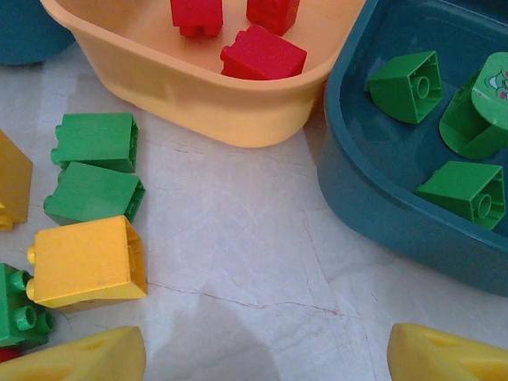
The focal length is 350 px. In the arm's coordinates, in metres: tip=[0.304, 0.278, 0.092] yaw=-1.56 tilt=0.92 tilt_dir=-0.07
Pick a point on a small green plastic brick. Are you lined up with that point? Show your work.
Small green plastic brick: at (98, 140)
Where the gripper would land if lowered straight down: (250, 361)
Offset right in the image ≈ -0.085 m
Offset up in the image ≈ 0.111 m
Image right, in the arm's axes = (cos(yaw), sin(yaw)) = (cos(-1.56), sin(-1.56)) = (0.011, -1.000)
Image up, in the arm's axes = (-sin(yaw), cos(yaw)) = (1.000, 0.011)
Move = offset right × image right + offset up × image up = -0.085 × (0.011, -1.000) + 0.111 × (1.000, 0.011) = (0.110, 0.086) m
Target = tip + move = (0.304, 0.278) + (0.110, 0.086) = (0.414, 0.364) m
Length of the move = √(0.110² + 0.086²) = 0.140 m
Lined up (within 0.02 m)? 0.140 ≥ 0.02, so no
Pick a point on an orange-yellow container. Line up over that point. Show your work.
Orange-yellow container: at (159, 70)
Where the gripper would land if lowered straight down: (250, 361)
Offset right in the image ≈ -0.046 m
Offset up in the image ≈ 0.120 m
Image right, in the arm's axes = (cos(yaw), sin(yaw)) = (cos(-1.56), sin(-1.56)) = (0.011, -1.000)
Image up, in the arm's axes = (-sin(yaw), cos(yaw)) = (1.000, 0.011)
Move = offset right × image right + offset up × image up = -0.046 × (0.011, -1.000) + 0.120 × (1.000, 0.011) = (0.119, 0.047) m
Target = tip + move = (0.304, 0.278) + (0.119, 0.047) = (0.423, 0.325) m
Length of the move = √(0.119² + 0.047²) = 0.128 m
Already lined up (within 0.02 m)? 0.128 ≥ 0.02, so no
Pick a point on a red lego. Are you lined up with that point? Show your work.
Red lego: at (259, 56)
Where the gripper would land if lowered straight down: (250, 361)
Offset right in the image ≈ 0.003 m
Offset up in the image ≈ 0.158 m
Image right, in the arm's axes = (cos(yaw), sin(yaw)) = (cos(-1.56), sin(-1.56)) = (0.011, -1.000)
Image up, in the arm's axes = (-sin(yaw), cos(yaw)) = (1.000, 0.011)
Move = offset right × image right + offset up × image up = 0.003 × (0.011, -1.000) + 0.158 × (1.000, 0.011) = (0.158, -0.001) m
Target = tip + move = (0.304, 0.278) + (0.158, -0.001) = (0.462, 0.277) m
Length of the move = √(0.158² + (-0.001)²) = 0.158 m
Lined up (within 0.02 m)? 0.158 ≥ 0.02, so no
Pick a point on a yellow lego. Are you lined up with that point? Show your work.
Yellow lego: at (5, 167)
Where the gripper would land if lowered straight down: (250, 361)
Offset right in the image ≈ -0.122 m
Offset up in the image ≈ 0.086 m
Image right, in the arm's axes = (cos(yaw), sin(yaw)) = (cos(-1.56), sin(-1.56)) = (0.011, -1.000)
Image up, in the arm's axes = (-sin(yaw), cos(yaw)) = (1.000, 0.011)
Move = offset right × image right + offset up × image up = -0.122 × (0.011, -1.000) + 0.086 × (1.000, 0.011) = (0.085, 0.123) m
Target = tip + move = (0.304, 0.278) + (0.085, 0.123) = (0.389, 0.401) m
Length of the move = √(0.085² + 0.123²) = 0.150 m
Lined up (within 0.02 m)? 0.150 ≥ 0.02, so no
